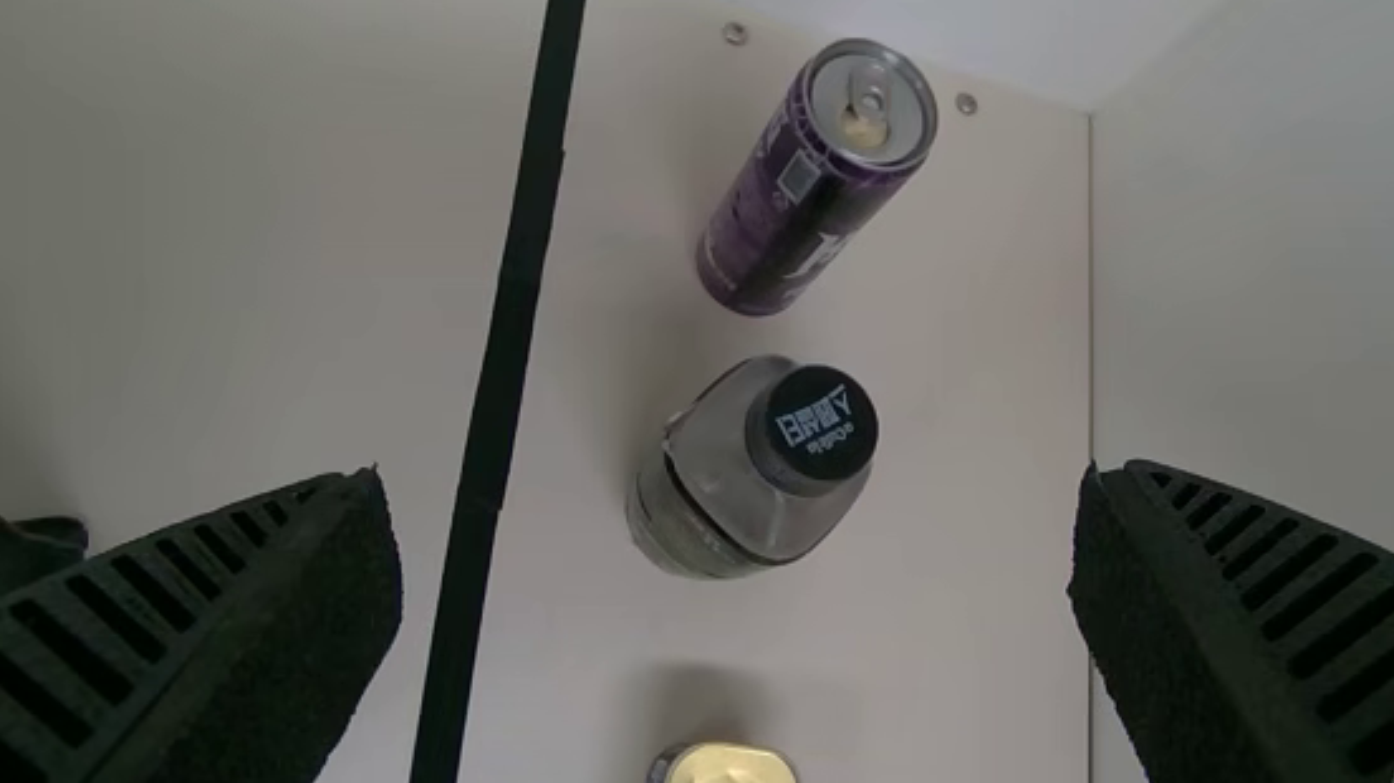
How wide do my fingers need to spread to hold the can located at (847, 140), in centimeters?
5.2 centimeters
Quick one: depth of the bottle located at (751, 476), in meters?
0.327 meters
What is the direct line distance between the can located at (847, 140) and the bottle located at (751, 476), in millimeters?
129 millimeters
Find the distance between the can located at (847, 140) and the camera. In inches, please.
14.2 inches
